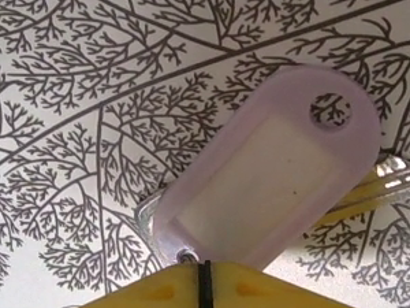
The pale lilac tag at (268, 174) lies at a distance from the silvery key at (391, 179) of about 20 mm.
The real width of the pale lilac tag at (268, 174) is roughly 23 mm.
